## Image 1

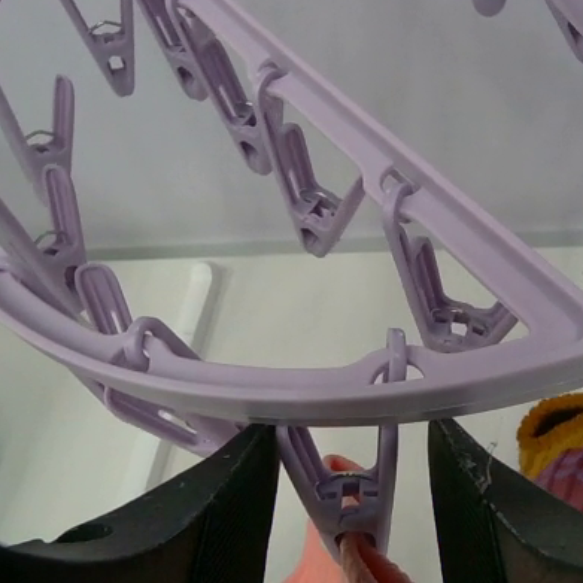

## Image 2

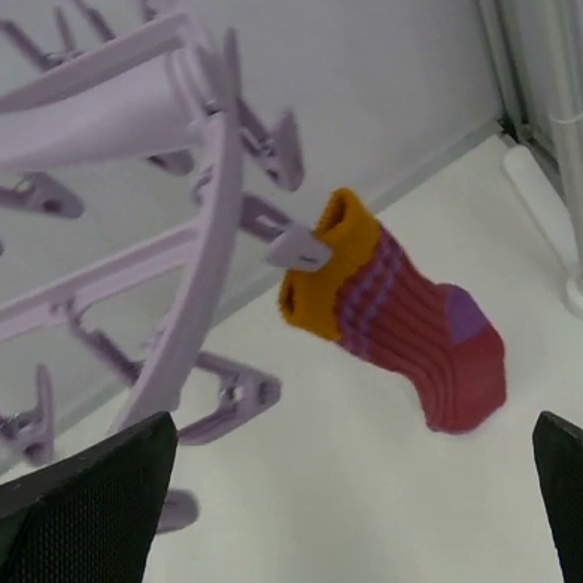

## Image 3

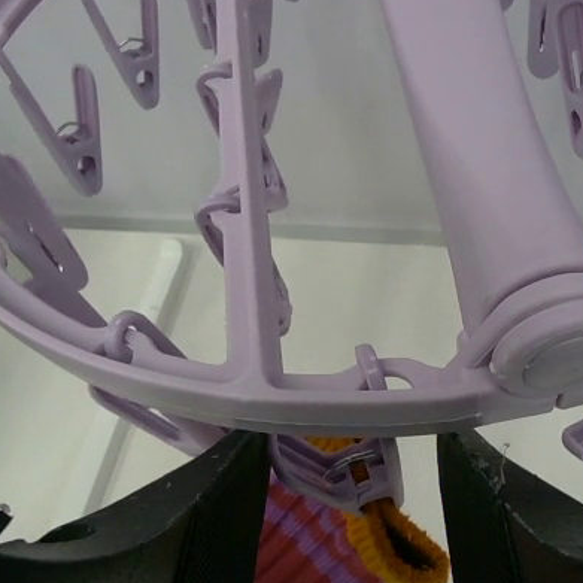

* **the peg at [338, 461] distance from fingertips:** 1.2 centimetres
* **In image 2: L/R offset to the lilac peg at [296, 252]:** left: 2.4 centimetres
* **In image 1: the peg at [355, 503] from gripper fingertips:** 2.0 centimetres
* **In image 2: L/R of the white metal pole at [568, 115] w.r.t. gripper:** right
